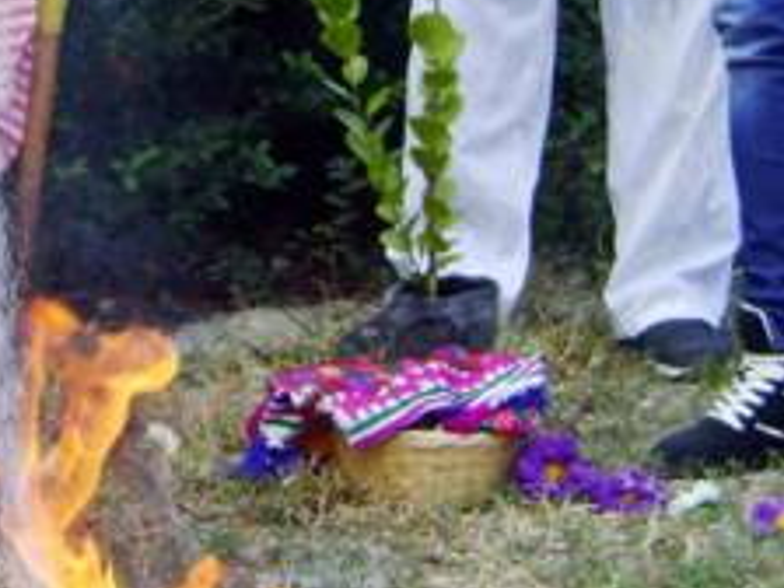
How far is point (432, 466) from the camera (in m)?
3.943
